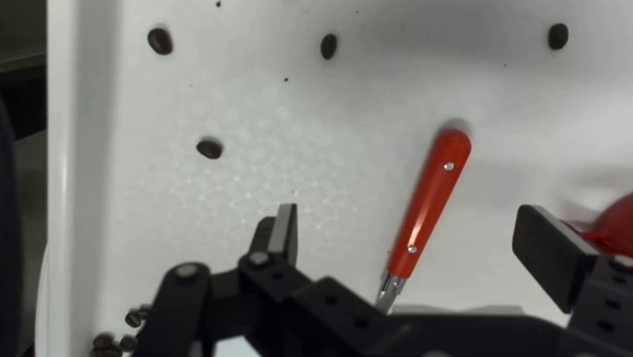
Taking depth into account, point <205, 6> and point <477, 148> are 0.146 metres apart.
Looking through the camera, point <159, 293> is about 0.101 metres away.
Point <297, 159> and point <159, 293> sit about 0.115 metres from each other.
